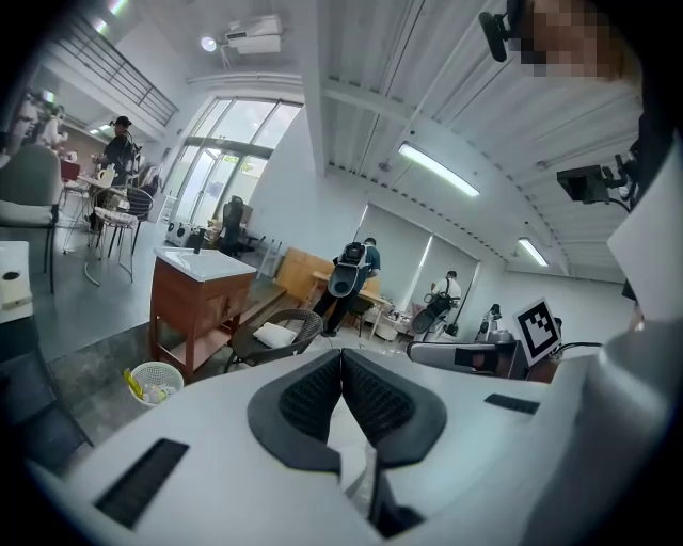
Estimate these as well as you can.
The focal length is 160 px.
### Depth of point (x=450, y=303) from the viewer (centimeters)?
237

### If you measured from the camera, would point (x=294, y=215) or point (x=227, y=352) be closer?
point (x=227, y=352)

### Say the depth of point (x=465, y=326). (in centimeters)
396

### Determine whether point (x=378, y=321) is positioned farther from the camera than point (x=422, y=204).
no

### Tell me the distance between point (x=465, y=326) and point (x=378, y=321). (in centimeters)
323

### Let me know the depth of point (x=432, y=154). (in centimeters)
198

